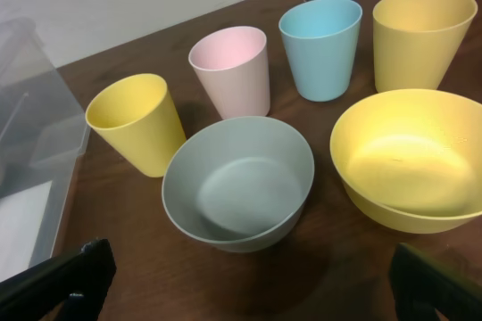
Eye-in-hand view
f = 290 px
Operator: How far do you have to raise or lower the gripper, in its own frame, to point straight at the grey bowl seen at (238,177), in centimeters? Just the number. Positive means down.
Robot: 5.9
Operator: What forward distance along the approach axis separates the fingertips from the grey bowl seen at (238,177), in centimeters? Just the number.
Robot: 17.0
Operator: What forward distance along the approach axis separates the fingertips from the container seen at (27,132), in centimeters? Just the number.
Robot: 18.8
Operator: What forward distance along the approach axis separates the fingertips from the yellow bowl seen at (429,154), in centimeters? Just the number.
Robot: 15.3
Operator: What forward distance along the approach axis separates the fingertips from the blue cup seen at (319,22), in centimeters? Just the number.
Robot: 26.2
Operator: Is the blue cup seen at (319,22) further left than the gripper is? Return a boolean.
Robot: False
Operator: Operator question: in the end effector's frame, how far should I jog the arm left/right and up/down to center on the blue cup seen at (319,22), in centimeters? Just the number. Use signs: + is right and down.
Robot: 7.4, -7.6
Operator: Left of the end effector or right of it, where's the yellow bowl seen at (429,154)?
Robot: right
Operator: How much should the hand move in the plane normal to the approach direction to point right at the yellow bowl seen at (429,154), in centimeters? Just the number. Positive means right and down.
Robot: 15.3, 2.6
